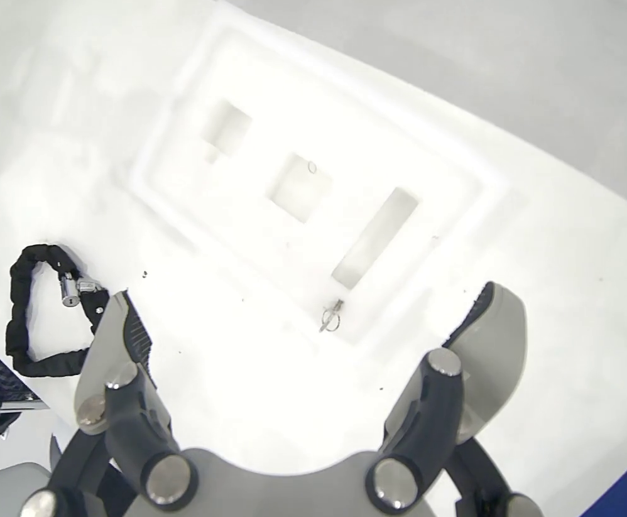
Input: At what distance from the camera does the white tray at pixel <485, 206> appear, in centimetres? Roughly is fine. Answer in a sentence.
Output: Measured from the camera, the white tray at pixel <485, 206> is 25 centimetres away.
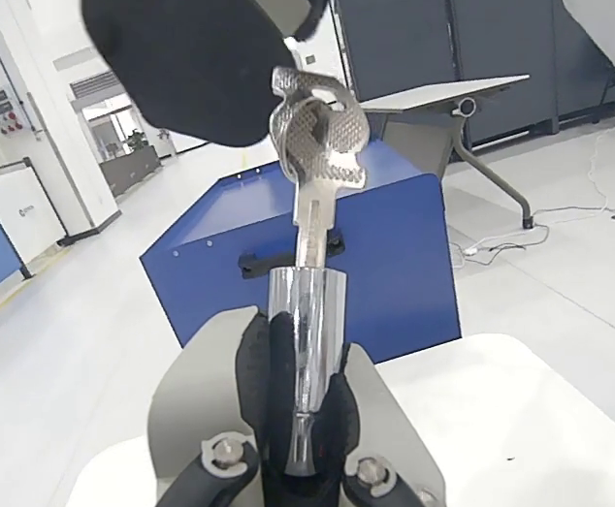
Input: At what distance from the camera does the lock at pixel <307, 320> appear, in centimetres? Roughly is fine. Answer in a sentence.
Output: Measured from the camera, the lock at pixel <307, 320> is 11 centimetres away.
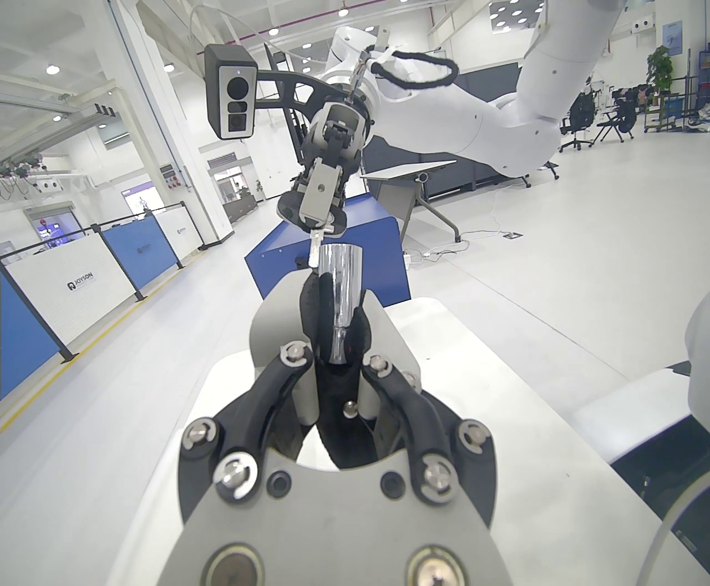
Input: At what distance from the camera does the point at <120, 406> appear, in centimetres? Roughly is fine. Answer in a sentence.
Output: Measured from the camera, the point at <120, 406> is 167 centimetres away.
